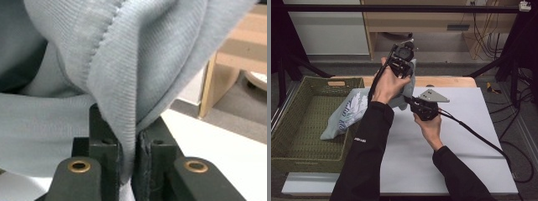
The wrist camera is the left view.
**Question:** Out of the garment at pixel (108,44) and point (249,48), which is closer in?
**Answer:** garment at pixel (108,44)

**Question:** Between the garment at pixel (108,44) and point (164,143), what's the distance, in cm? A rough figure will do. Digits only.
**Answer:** 3

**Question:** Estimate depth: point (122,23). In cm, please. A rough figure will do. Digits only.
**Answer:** 7

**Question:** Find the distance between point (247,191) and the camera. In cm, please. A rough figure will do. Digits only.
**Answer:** 33

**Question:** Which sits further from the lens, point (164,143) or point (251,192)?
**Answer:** point (251,192)

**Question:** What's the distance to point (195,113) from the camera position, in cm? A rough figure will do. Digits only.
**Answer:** 154

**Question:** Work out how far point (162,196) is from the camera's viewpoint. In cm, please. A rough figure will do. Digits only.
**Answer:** 8

